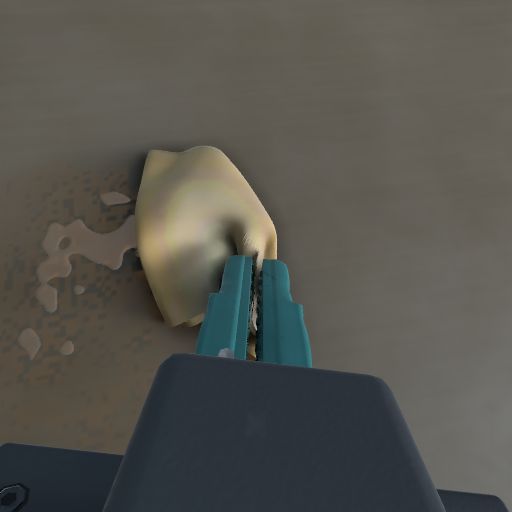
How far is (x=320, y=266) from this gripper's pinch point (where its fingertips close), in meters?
0.034

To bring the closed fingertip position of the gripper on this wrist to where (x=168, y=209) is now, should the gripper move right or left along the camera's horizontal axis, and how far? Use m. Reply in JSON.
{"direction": "left", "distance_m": 0.038}

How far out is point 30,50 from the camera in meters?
0.210

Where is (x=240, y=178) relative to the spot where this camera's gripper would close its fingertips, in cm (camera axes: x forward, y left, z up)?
(0.6, 0.7, 4.5)

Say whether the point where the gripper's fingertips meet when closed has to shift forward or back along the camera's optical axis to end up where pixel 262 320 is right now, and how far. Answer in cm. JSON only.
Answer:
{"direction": "back", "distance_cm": 4.8}

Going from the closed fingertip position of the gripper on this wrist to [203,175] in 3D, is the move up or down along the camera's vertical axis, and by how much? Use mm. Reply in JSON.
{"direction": "up", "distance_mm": 45}

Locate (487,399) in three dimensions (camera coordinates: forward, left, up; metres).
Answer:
(0.167, -0.104, -0.065)

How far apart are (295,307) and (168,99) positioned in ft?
0.477

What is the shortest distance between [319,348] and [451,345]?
0.206ft

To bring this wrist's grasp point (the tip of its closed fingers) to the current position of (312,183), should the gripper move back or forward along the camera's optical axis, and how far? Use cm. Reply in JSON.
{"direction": "forward", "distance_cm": 2.7}

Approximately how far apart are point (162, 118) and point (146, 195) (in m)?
0.060

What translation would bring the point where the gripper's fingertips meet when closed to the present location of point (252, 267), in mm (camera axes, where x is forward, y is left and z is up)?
(-8, 1, 3)

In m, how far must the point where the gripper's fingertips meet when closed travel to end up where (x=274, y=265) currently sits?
0.014

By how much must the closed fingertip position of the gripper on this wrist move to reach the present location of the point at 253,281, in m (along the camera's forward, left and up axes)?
(-0.015, 0.001, -0.002)

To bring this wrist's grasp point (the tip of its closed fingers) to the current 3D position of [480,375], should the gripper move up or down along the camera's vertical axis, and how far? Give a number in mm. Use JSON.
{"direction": "down", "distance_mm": 47}

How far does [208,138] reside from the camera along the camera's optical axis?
200mm

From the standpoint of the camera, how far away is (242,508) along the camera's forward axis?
0.031 metres

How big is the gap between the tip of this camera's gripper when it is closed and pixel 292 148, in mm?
77

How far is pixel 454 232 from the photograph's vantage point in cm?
19.3

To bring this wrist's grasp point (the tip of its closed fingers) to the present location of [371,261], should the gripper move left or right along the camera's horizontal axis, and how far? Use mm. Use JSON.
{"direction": "right", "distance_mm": 58}
